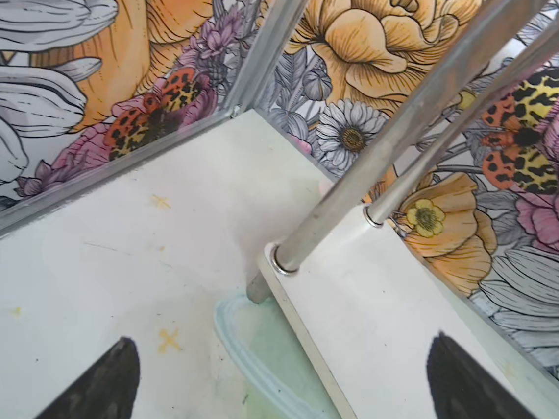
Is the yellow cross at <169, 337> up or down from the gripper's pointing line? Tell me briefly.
Move down.
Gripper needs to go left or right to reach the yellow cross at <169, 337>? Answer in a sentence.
In this image, the yellow cross at <169, 337> sits on the gripper's left.
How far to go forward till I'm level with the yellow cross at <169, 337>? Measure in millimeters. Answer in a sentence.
The along-axis distance from the fingertips to the yellow cross at <169, 337> works out to 131 millimeters.
